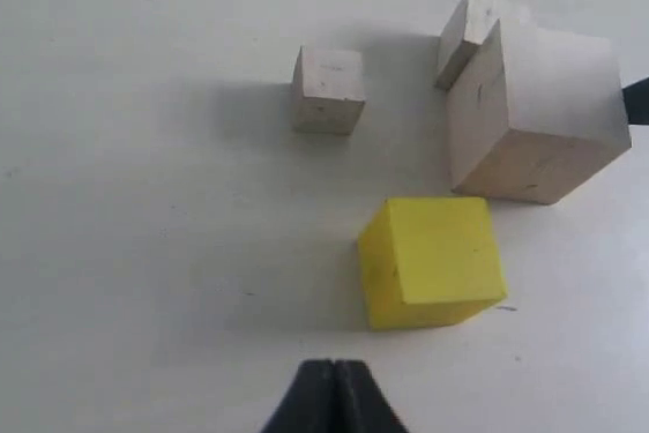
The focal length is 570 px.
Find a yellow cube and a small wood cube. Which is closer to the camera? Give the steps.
Yellow cube: at (431, 266), depth ≈ 29.5 cm
Small wood cube: at (538, 118), depth ≈ 32.5 cm
Compare the depths: 29.5 < 32.5
Closer to the camera: yellow cube
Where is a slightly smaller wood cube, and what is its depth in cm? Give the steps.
Location: (328, 75)
Edge pixels: (326, 132), (332, 50)
Span in the image = √((332 − 326)² + (132 − 50)²) = 82 px
Physical span ≈ 5.1 cm
Depth = focal length × physical span / span in the image = 570 × 5.1 / 82 = 35.5 cm
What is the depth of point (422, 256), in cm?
29.5
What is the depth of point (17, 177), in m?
0.33
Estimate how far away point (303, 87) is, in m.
0.35
